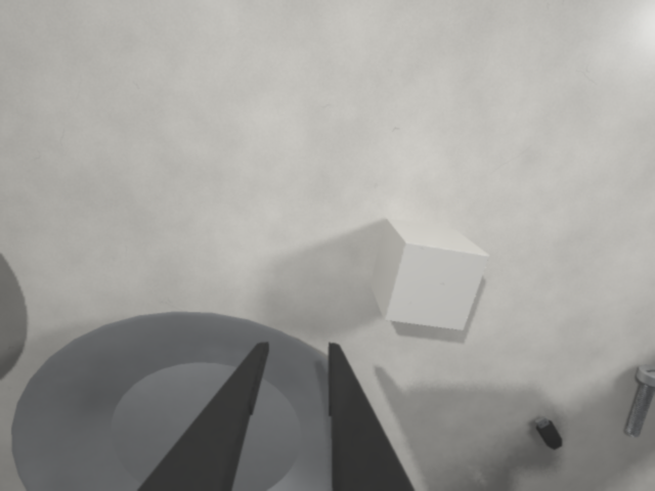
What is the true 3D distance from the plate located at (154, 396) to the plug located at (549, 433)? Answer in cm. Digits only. 27.6
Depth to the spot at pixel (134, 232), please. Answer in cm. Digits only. 20.1
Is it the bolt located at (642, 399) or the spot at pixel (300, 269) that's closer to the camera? spot at pixel (300, 269)
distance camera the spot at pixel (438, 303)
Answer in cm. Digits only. 17.9
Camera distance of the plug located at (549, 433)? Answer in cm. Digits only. 26.4
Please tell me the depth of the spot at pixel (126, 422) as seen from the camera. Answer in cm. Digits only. 23.9
